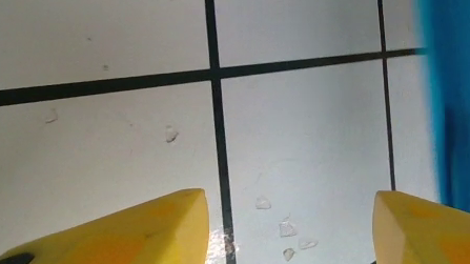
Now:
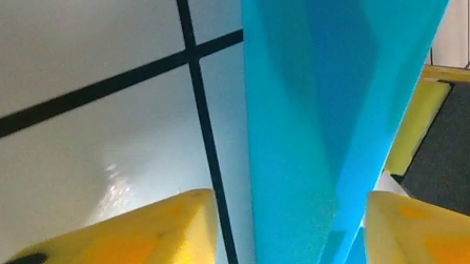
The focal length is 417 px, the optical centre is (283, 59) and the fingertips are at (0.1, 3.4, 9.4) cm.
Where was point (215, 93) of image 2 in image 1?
[396, 92]
